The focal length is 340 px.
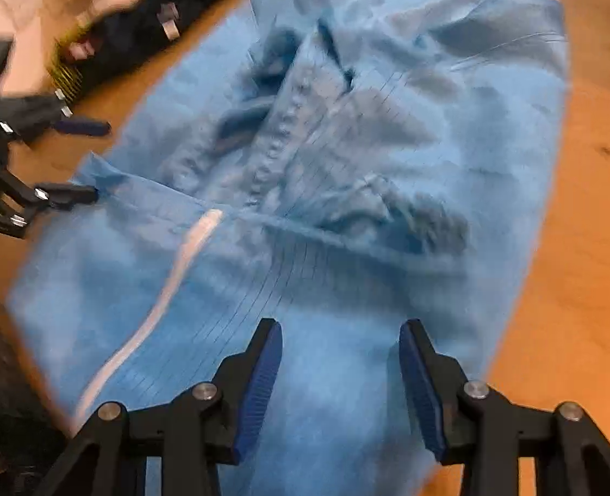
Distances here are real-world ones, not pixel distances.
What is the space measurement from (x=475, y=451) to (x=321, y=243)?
109 millimetres

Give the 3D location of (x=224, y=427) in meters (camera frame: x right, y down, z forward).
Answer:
(-0.021, 0.044, 0.072)

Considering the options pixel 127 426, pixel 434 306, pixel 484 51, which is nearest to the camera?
pixel 127 426

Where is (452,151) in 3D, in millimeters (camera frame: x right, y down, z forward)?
(79, -52, 163)

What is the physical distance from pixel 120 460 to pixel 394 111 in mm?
193

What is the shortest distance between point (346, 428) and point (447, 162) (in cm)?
13.7

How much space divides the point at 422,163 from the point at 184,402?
0.151 metres

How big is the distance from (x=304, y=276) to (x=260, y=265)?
0.074ft

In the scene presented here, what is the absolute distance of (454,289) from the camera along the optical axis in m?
0.131

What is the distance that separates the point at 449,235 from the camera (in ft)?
0.440

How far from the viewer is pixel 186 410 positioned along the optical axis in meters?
0.073

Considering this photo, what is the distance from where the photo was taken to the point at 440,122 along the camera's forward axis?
0.172 meters

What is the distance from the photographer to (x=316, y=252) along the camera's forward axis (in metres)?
0.152

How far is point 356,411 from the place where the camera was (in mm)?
124

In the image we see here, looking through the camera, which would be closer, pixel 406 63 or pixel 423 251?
pixel 423 251

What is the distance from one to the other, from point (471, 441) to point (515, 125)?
0.172 metres

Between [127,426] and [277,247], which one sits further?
[277,247]

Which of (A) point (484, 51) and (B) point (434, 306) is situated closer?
(B) point (434, 306)

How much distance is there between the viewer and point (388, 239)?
0.142 meters

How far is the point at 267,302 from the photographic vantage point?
0.153 meters

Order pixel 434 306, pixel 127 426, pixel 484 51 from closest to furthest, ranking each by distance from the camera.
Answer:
pixel 127 426, pixel 434 306, pixel 484 51

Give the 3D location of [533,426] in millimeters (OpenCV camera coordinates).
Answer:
(58, 47, 63)

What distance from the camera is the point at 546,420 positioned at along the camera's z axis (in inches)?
2.50
